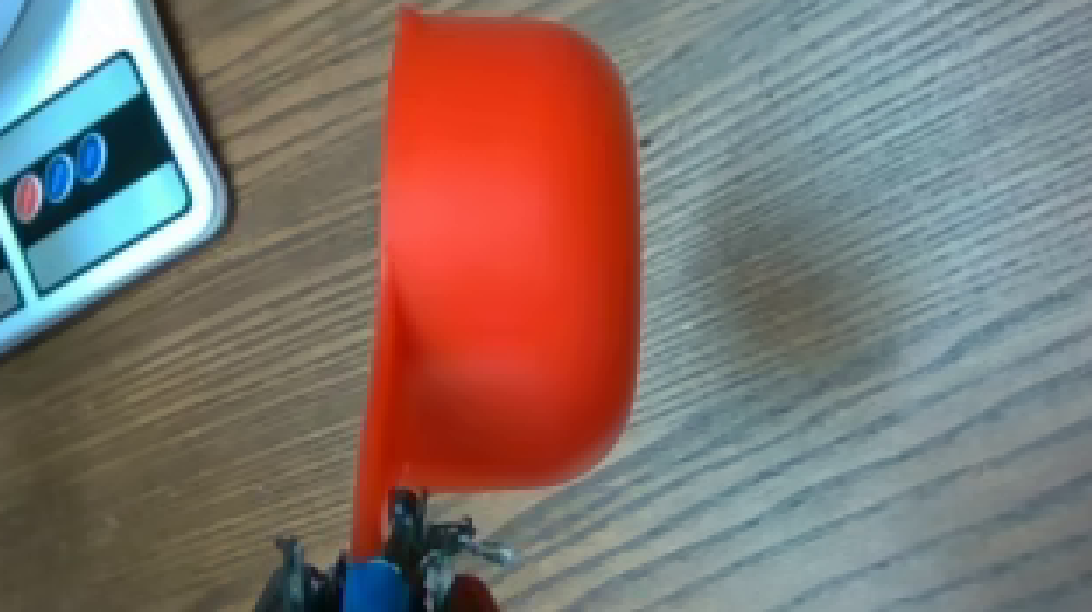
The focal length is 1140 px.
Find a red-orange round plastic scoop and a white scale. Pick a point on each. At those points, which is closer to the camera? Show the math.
Red-orange round plastic scoop: at (512, 180), depth ~ 11.6 cm
White scale: at (15, 187), depth ~ 36.8 cm
Comparison: 11.6 < 36.8
Answer: red-orange round plastic scoop
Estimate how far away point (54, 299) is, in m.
0.364
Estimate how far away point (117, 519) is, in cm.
36.3
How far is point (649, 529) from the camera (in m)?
0.290
